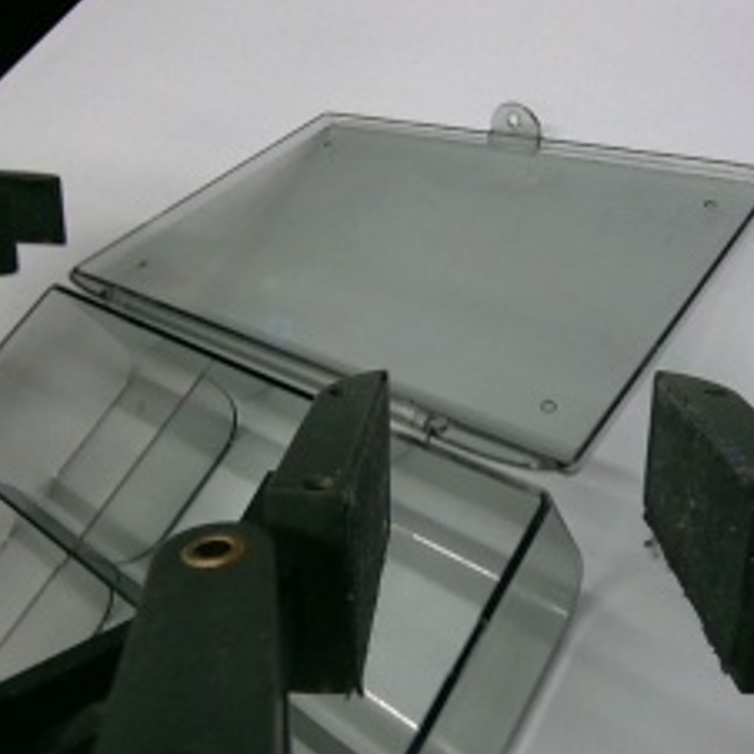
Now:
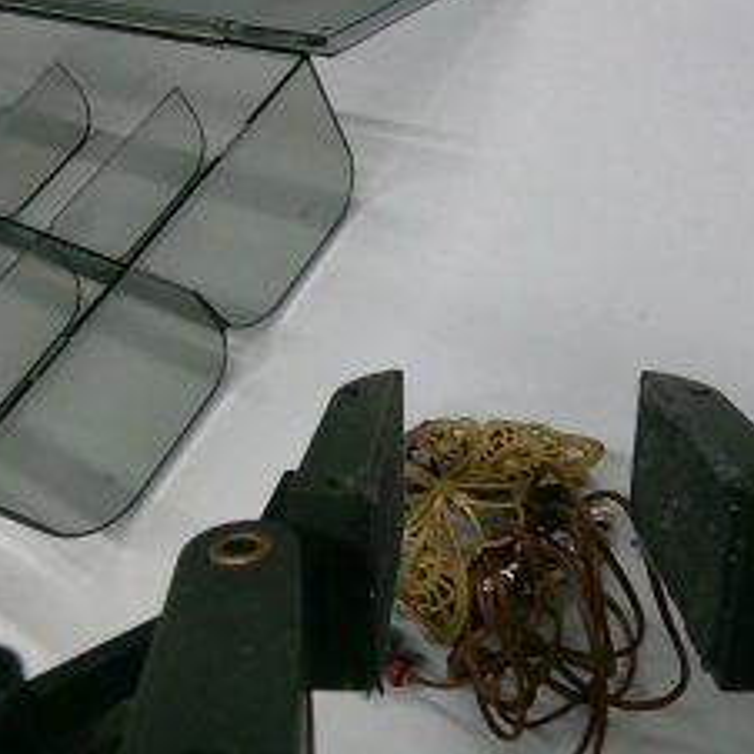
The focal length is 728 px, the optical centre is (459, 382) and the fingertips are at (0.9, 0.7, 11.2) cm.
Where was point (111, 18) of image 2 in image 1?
[276, 377]
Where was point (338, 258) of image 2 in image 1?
[567, 684]
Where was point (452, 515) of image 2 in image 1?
out of view
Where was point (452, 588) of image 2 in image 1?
out of view
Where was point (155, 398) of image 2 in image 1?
out of view
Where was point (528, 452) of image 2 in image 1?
out of view
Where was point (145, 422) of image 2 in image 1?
out of view
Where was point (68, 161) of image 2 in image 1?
[214, 470]
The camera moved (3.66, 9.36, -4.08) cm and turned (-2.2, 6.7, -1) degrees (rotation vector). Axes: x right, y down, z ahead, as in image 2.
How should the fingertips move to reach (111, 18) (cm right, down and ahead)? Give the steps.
Match in image 1: (276, 377)
Lens distortion: small
Without the rotation = (276, 377) rotated by (2.2, -6.7, 1) degrees = (182, 344)
Parallax in y = 344 - 18 = 326 px
Pixels from centre = 344 - 382 = -38 px
Depth = (focal length * move down - pixels from centre * move ahead) / parallax = (728 * 9.36 - (-38) * (-4.08)) / 326 = (6814.08 - 155.04) / 326 = 6659.04 / 326 = 20.4 cm
Right of the camera = (x - centre x) * depth / focal length = (111 - 459) * 20.4 / 728 = -9.8 cm
Down from the camera = (y - centre y) * depth / focal length = (18 - 382) * 20.4 / 728 = -10.2 cm
From the fingertips = (right, down, depth) - fingertips = (-9.8, -10.2, 20.4) - (0.9, 0.7, 11.2) = (-10.7, -10.9, 9.2) cm
Between the fingers? no
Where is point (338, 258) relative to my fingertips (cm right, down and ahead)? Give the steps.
Match in image 1: (567, 684)
Lens distortion: small
Without the rotation = (567, 684) rotated by (2.2, -6.7, 1) degrees = (475, 650)
Parallax in y = 650 - 258 = 392 px
Pixels from centre = 650 - 382 = 268 px
Depth = (focal length * move down - pixels from centre * move ahead) / parallax = (728 * 9.36 - 268 * (-4.08)) / 392 = (6814.08 - (-1093.44)) / 392 = 7907.52 / 392 = 20.2 cm
Right of the camera = (x - centre x) * depth / focal length = (338 - 459) * 20.2 / 728 = -3.4 cm
Down from the camera = (y - centre y) * depth / focal length = (258 - 382) * 20.2 / 728 = -3.4 cm
From the fingertips = (right, down, depth) - fingertips = (-3.4, -3.4, 20.2) - (0.9, 0.7, 11.2) = (-4.3, -4.1, 9.0) cm
Between the fingers? no
